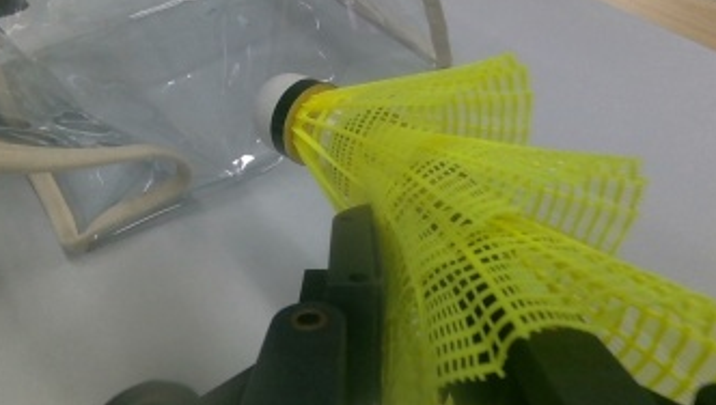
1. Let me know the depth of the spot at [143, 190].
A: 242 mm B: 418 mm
A
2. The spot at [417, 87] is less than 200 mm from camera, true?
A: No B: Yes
B
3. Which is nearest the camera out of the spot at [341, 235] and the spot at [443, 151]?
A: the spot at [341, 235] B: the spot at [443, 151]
A
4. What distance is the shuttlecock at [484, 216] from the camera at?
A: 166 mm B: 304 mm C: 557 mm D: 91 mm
D
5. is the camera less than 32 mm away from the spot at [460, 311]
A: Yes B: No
B
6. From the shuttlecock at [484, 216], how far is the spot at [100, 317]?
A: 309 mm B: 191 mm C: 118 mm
B
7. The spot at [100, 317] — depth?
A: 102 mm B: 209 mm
B
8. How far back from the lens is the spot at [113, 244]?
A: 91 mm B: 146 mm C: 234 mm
C
